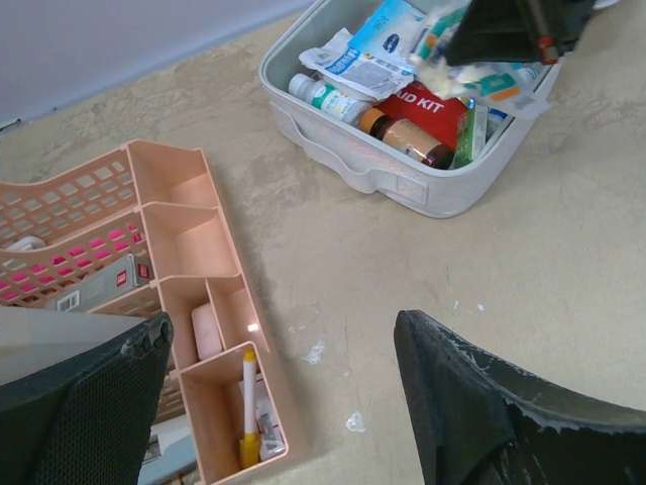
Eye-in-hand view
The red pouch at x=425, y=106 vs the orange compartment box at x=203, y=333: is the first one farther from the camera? yes
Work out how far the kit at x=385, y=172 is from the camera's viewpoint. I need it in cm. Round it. 40 cm
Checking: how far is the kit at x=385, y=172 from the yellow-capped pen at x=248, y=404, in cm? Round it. 23 cm
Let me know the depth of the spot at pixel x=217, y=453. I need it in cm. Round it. 32 cm
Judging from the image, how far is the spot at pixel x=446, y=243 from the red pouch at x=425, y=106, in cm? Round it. 15 cm
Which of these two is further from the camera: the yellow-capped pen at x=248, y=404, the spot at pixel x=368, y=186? the spot at pixel x=368, y=186
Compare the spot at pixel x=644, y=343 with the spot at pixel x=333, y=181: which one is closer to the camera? the spot at pixel x=644, y=343
